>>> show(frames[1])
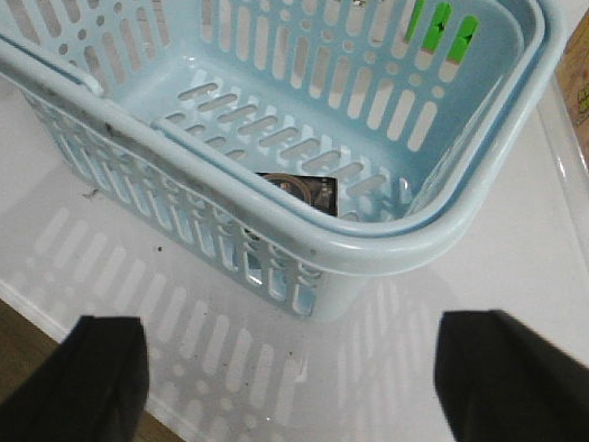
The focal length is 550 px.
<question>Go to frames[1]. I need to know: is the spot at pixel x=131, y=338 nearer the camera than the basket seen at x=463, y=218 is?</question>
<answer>Yes.</answer>
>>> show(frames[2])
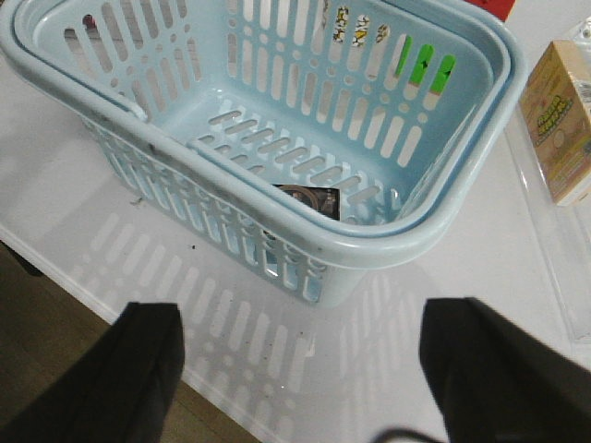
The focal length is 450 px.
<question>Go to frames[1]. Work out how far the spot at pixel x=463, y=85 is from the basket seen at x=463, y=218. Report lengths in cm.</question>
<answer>17.2</answer>
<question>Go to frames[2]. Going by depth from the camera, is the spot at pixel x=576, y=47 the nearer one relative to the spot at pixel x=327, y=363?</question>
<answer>No.</answer>
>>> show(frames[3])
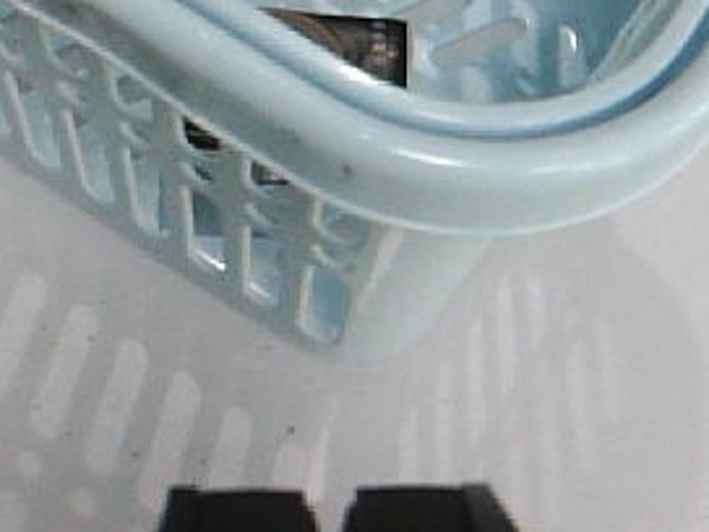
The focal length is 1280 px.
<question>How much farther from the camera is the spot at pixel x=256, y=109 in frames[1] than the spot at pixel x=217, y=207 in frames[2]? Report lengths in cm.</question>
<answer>16.6</answer>
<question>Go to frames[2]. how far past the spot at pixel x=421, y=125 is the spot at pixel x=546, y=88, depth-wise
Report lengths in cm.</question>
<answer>8.4</answer>
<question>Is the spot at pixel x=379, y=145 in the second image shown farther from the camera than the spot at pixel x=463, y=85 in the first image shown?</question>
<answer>Yes.</answer>
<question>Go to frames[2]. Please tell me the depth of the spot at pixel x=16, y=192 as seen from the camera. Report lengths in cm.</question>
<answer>43.6</answer>
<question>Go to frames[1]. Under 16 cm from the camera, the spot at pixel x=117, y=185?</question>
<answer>No.</answer>
